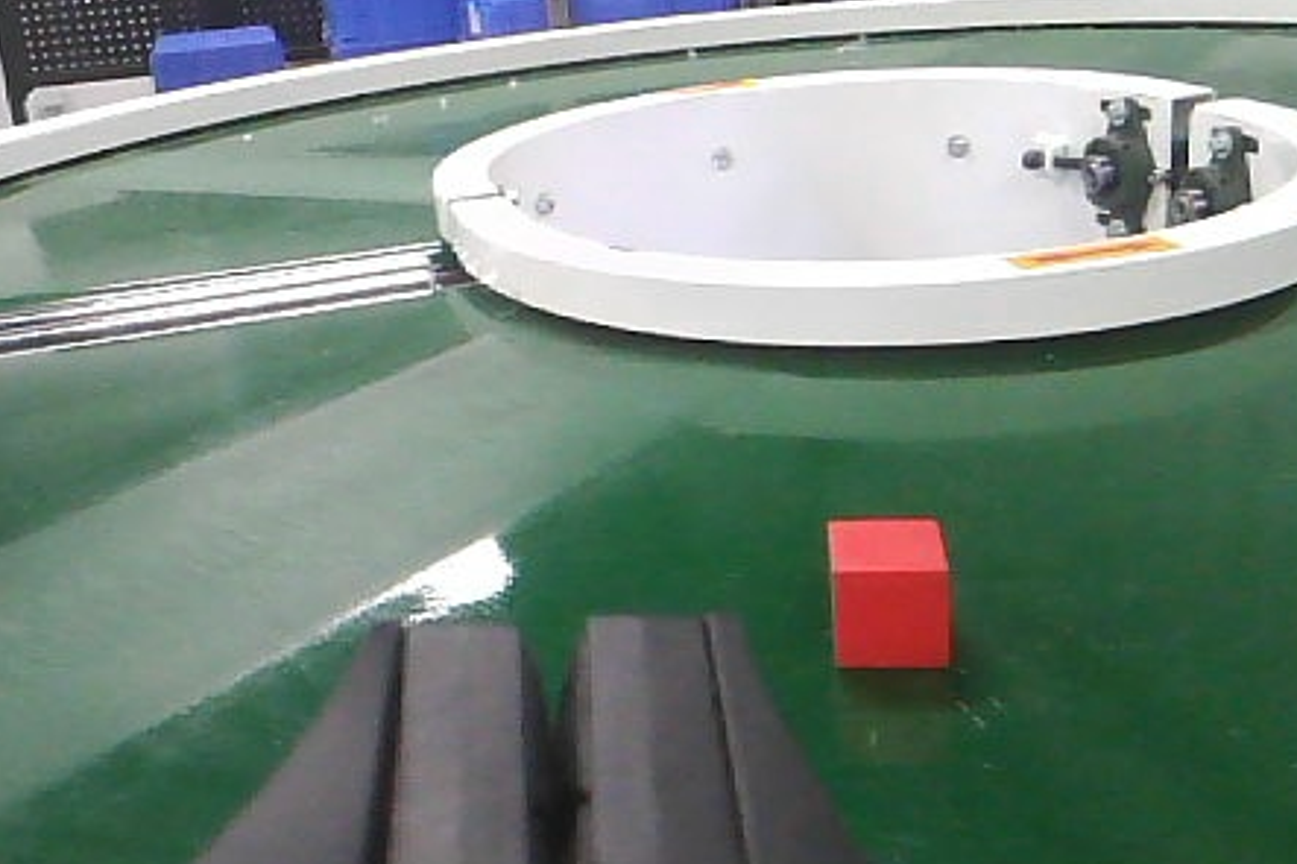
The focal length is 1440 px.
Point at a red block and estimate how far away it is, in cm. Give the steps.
Pixel: (888, 560)
Edge pixels: (890, 519), (890, 666)
Size in pixels = 666 - 519 = 147 px
Physical size: about 4.7 cm
Depth = focal length * physical size / size in pixels = 1440 * 4.7 / 147 = 46.0 cm
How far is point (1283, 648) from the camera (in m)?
0.445
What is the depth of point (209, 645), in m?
0.501
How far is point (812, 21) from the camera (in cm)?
177.4
